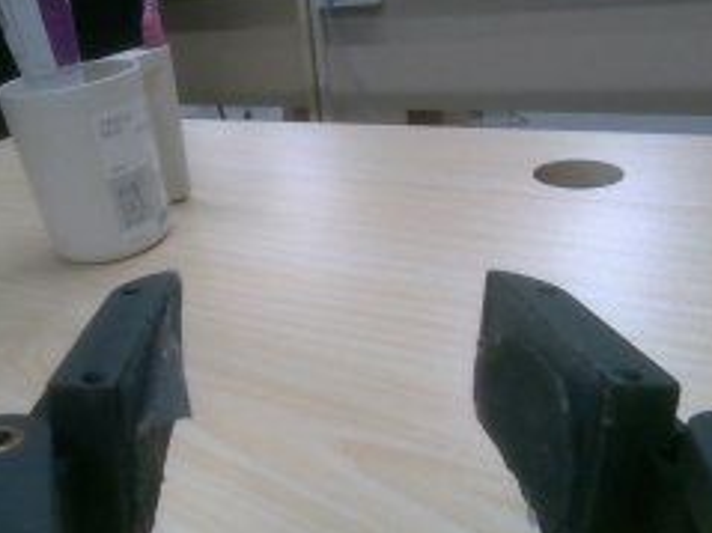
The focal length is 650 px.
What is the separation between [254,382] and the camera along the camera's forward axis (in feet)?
0.803

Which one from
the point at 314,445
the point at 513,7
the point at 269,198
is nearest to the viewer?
the point at 314,445

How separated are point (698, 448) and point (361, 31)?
173.9 cm

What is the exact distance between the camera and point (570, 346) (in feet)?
0.268

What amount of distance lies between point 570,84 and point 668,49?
0.202 m

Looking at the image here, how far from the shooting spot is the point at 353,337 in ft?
0.879

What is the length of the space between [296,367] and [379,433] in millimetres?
49

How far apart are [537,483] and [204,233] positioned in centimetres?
30.7

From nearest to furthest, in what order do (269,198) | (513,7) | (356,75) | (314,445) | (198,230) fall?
(314,445)
(198,230)
(269,198)
(513,7)
(356,75)

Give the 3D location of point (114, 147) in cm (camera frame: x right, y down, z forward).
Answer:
(-12.3, -6.1, 31.8)

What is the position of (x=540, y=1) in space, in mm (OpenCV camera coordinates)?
(400, -585, 1496)

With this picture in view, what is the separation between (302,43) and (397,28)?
0.260 m

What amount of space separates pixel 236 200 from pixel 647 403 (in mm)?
360

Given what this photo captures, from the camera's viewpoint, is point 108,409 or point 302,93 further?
point 302,93

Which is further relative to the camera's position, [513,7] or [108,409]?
[513,7]

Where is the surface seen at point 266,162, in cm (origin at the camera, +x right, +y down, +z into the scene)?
(-6.7, -7.7, 47.7)

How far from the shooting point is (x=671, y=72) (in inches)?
57.91

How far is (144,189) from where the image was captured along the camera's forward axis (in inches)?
13.36

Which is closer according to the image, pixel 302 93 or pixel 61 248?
pixel 61 248

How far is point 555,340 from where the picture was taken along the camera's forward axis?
85 millimetres

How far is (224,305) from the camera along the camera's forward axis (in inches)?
11.71

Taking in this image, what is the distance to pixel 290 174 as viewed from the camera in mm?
450

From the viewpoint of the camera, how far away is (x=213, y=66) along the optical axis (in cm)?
189.1
